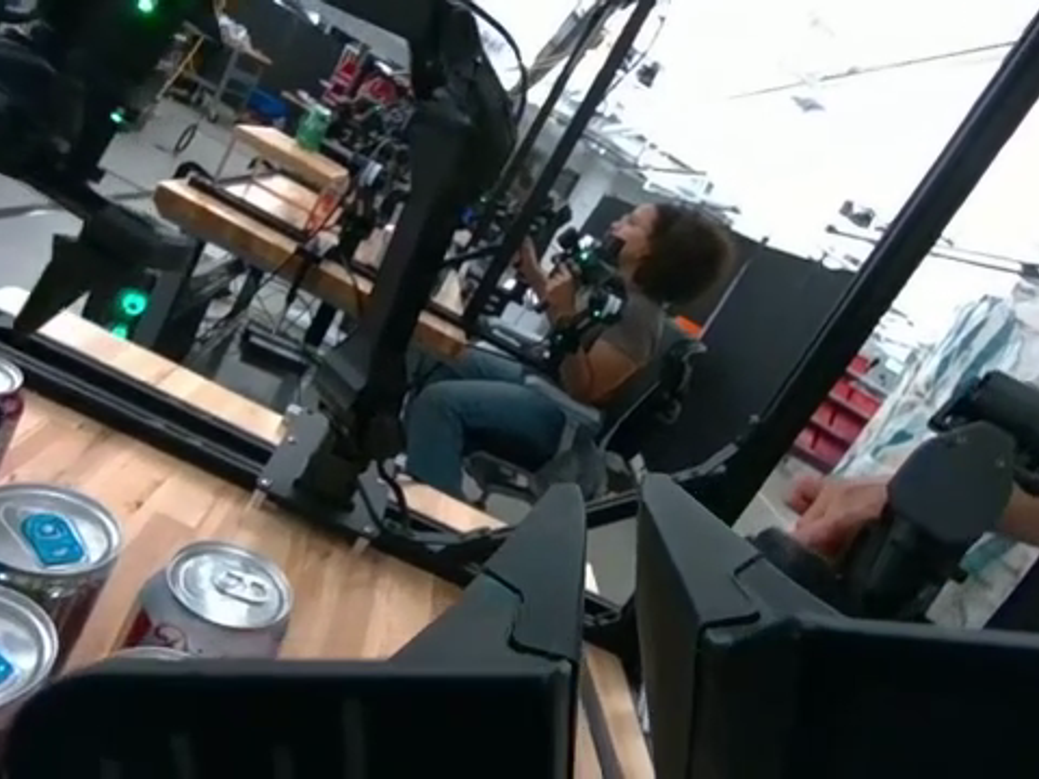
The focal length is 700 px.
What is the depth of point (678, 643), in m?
0.071
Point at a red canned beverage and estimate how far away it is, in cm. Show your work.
Pixel: (215, 609)
Endpoints: (144, 590), (290, 611)
Apparent span = sqrt((290 - 144)^2 + (611 - 590)^2) = 148 px
True span: about 5.8 cm
Distance = focal length * true span / apparent span = 700 * 5.8 / 148 = 27.4 cm
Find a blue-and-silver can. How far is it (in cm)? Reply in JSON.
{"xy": [42, 533], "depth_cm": 25.5}
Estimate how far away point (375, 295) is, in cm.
62.7
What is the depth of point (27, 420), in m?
0.593
